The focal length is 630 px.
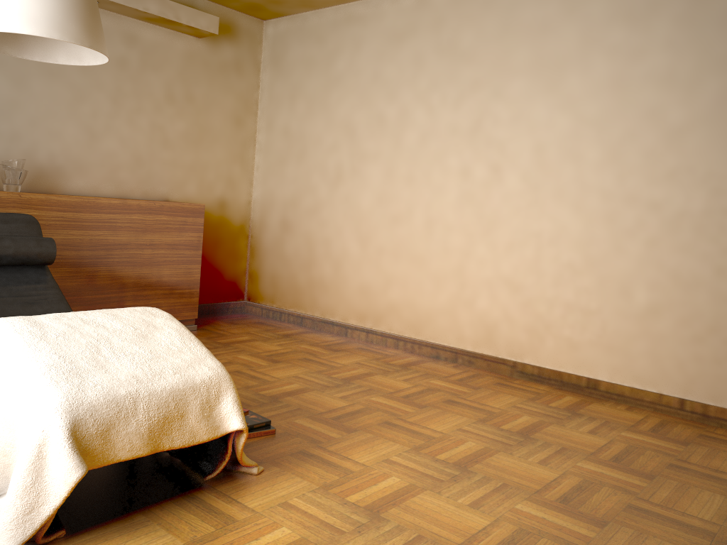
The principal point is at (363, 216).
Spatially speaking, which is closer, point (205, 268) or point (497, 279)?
point (497, 279)

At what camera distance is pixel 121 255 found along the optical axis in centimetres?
398

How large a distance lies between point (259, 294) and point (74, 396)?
352cm

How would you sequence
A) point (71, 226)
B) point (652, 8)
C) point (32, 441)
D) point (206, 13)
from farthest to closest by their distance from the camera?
point (206, 13), point (71, 226), point (652, 8), point (32, 441)

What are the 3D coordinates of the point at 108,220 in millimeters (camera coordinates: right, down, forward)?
(-1584, 26, 3893)

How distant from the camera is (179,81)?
186 inches

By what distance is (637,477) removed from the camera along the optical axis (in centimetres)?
234

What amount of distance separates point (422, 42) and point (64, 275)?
2705 millimetres

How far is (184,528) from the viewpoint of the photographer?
176cm

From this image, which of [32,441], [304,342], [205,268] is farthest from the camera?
[205,268]

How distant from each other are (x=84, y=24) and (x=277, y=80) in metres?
3.10

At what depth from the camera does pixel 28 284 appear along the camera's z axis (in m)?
2.79

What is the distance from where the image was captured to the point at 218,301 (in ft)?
16.8

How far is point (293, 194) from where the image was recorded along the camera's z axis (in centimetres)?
500

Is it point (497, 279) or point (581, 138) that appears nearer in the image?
point (581, 138)

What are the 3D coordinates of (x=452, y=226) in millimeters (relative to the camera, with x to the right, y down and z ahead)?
(574, 64, 4041)

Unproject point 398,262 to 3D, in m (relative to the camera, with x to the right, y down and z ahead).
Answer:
(0.24, 0.32, 4.31)

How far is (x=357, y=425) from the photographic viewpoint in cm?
271

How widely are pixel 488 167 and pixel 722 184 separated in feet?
4.24

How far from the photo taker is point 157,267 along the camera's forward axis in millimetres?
4178

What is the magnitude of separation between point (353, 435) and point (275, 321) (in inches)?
97.9

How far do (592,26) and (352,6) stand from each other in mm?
1861

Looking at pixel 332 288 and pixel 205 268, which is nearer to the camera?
pixel 332 288
